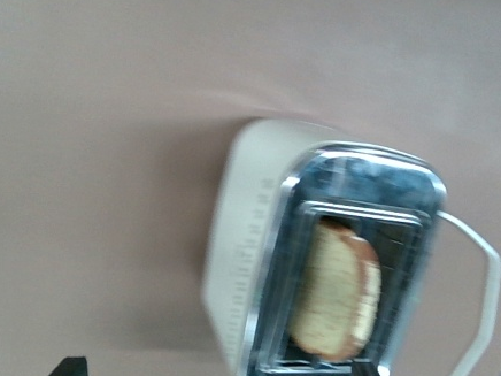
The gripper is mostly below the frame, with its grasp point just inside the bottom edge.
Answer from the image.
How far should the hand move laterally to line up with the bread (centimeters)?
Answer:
8.0 cm to the right
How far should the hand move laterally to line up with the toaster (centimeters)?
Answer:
2.0 cm to the right
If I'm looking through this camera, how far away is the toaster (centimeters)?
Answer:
about 35.3 cm
